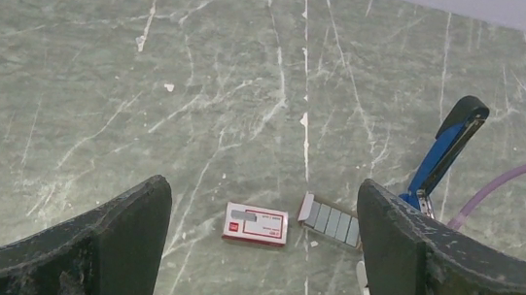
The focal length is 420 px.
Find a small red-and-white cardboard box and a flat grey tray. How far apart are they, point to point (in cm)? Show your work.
Small red-and-white cardboard box: at (256, 224), depth ~ 45.5 cm
Flat grey tray: at (333, 222), depth ~ 49.0 cm
Offset in the image plane ~ 8.8 cm
Depth offset = 49.0 - 45.5 = 3.5 cm
Distance = sqrt(offset in the image plane**2 + depth offset**2) = sqrt(8.8**2 + 3.5**2) = 9.5 cm
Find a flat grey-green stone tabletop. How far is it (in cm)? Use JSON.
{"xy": [63, 48], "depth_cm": 51.6}
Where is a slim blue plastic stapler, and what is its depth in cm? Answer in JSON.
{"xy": [442, 154], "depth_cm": 46.7}
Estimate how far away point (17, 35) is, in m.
0.507
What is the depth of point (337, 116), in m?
0.576
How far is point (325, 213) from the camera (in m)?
0.495
